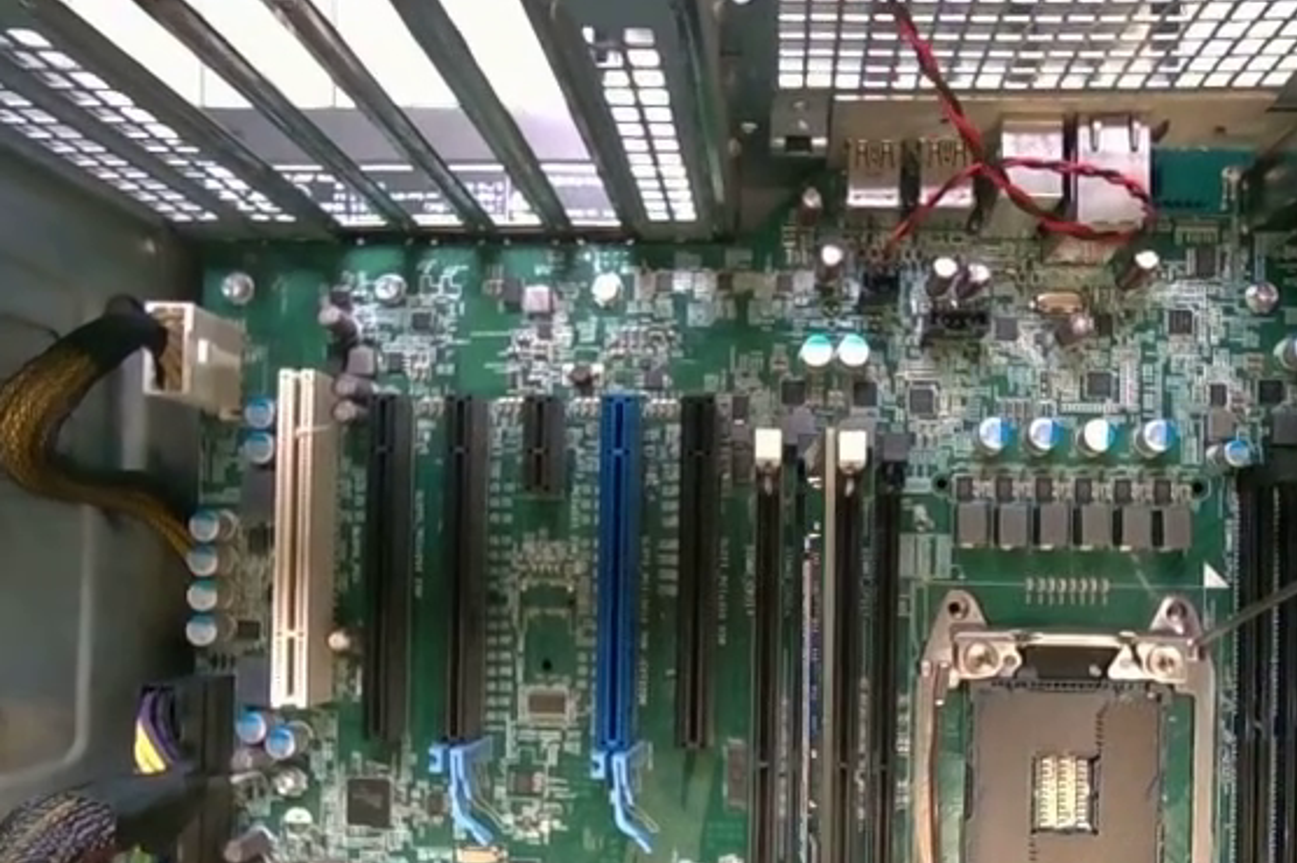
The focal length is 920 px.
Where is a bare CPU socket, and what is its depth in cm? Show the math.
Pixel: (1062, 787)
Edges: (971, 797), (1160, 797)
Size in the image = 1160 - 971 = 189 px
Actual size ≈ 4.9 cm
Depth = focal length * actual size / size in the image = 920 * 4.9 / 189 = 23.9 cm
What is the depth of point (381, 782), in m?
0.244
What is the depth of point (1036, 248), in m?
0.240
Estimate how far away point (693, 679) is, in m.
0.235
